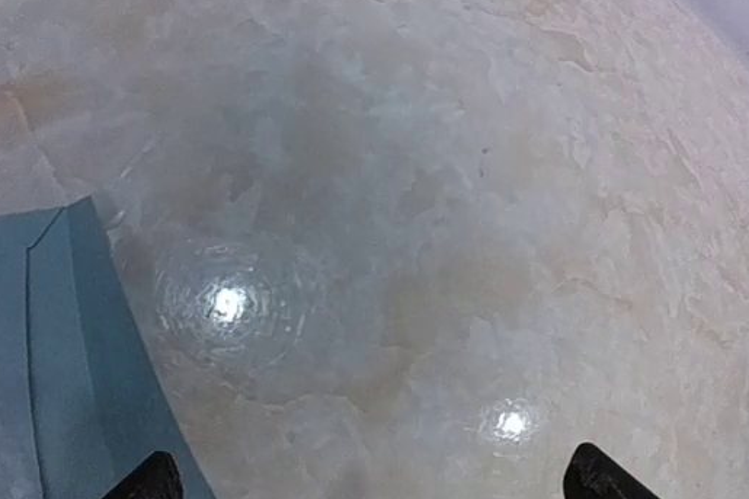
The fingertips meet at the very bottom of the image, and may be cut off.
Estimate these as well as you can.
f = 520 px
The TCP must translate sideways to align with the envelope near (34, 405), by 5 inches to the left.
The distance from the camera to the envelope near (34, 405) is 6 inches.
